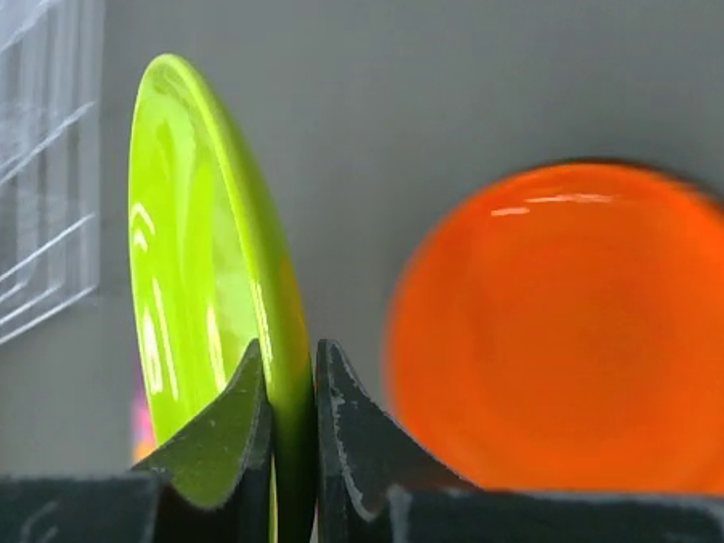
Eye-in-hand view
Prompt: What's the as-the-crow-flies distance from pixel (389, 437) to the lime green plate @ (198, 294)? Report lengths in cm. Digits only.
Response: 14.1

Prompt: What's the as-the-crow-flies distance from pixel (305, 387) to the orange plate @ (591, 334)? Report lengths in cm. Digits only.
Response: 17.6

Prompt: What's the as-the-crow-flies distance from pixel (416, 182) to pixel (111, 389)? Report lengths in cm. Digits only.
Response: 28.7

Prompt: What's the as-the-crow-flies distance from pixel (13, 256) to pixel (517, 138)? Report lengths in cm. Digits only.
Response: 52.4

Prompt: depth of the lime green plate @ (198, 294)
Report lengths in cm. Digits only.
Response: 21.6

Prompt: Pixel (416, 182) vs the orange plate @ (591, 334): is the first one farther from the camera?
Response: Yes

